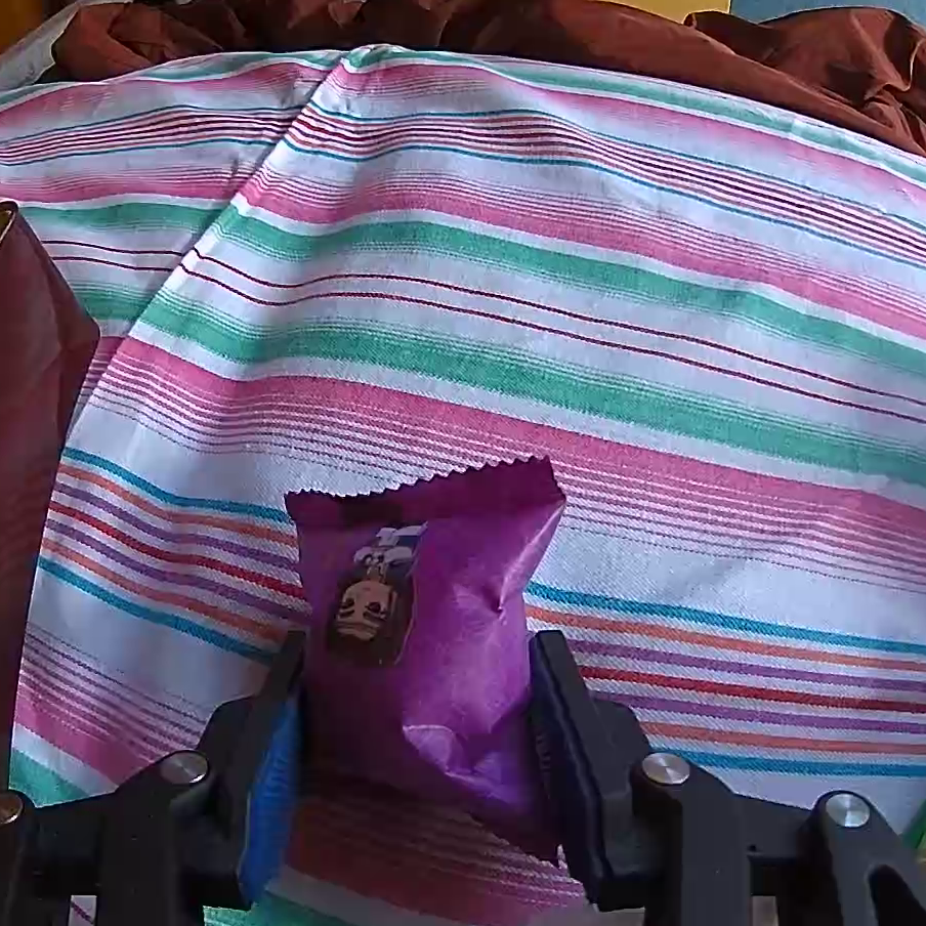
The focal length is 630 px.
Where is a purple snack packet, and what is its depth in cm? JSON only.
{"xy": [415, 578], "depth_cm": 9.1}
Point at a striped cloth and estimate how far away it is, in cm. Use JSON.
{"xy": [370, 267], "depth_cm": 17.8}
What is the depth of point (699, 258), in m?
0.174
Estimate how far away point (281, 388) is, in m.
0.160
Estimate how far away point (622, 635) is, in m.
0.121
